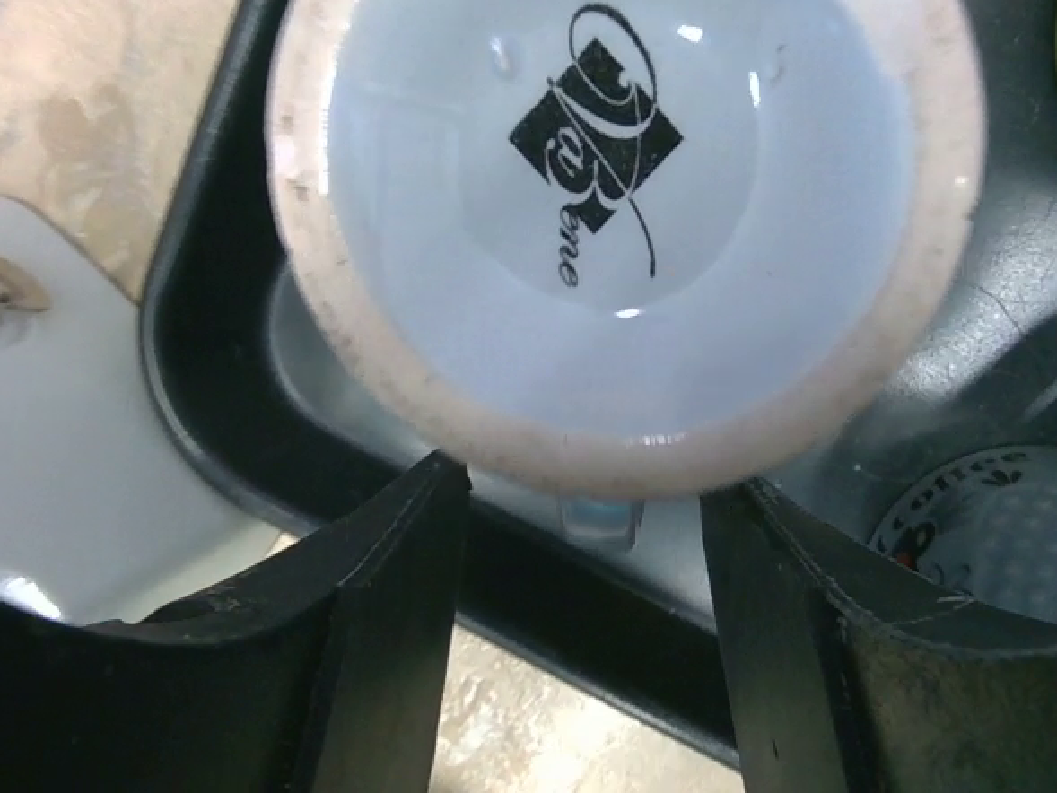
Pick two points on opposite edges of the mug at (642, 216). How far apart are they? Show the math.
True span ≈ 6.6 cm
Edges: (277, 216), (966, 216)
Span in the image = 966 − 277 = 689 px
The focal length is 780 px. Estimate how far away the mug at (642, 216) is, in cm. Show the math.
Distance from the camera = focal length × true span / span in the image = 780 × 6.6 / 689 = 7.5 cm
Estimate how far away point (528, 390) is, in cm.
8.0
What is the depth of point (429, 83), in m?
0.078
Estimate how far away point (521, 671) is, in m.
0.197
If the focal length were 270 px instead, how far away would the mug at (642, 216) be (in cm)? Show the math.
Distance from the camera = focal length × true span / span in the image = 270 × 6.6 / 689 = 2.6 cm
